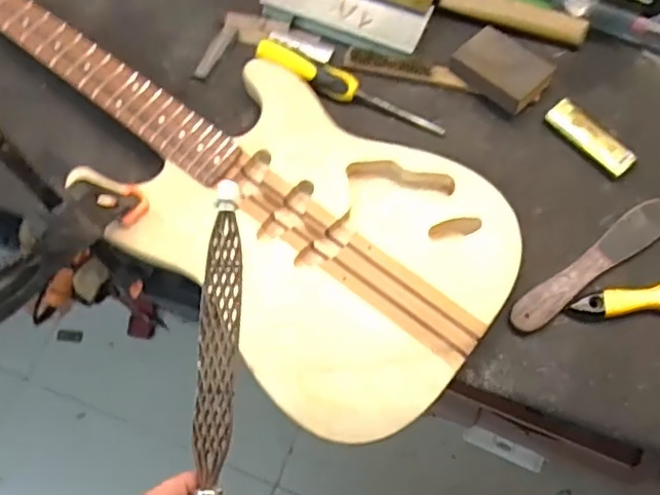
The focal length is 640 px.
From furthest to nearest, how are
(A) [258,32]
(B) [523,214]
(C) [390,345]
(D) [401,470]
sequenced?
1. (D) [401,470]
2. (A) [258,32]
3. (B) [523,214]
4. (C) [390,345]

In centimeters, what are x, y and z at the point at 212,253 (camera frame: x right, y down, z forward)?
(-9.0, 0.4, 49.6)

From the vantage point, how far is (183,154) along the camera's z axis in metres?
0.713

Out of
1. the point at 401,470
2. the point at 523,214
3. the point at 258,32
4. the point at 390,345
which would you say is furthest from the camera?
the point at 401,470

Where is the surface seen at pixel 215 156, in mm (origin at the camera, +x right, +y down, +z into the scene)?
(-126, -100, 707)

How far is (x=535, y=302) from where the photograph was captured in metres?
0.676

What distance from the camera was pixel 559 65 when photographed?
77.7cm

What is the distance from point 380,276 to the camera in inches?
26.20

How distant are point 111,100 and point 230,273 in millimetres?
354

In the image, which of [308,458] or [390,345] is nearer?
[390,345]

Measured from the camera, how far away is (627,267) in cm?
68.5

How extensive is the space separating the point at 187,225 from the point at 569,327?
42.1 cm

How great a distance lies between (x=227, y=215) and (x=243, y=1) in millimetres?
429

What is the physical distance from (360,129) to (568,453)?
0.606 m

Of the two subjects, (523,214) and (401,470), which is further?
(401,470)

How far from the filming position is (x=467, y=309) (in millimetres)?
650

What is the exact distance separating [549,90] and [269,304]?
42.2 centimetres

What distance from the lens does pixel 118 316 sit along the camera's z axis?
57.80 inches

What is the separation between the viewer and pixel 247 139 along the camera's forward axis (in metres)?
0.721

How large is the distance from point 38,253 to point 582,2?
67.9 cm

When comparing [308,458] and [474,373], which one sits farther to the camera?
[308,458]

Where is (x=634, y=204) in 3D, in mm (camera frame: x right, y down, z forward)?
(341, -48, 706)

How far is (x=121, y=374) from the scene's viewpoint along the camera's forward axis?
4.812 feet
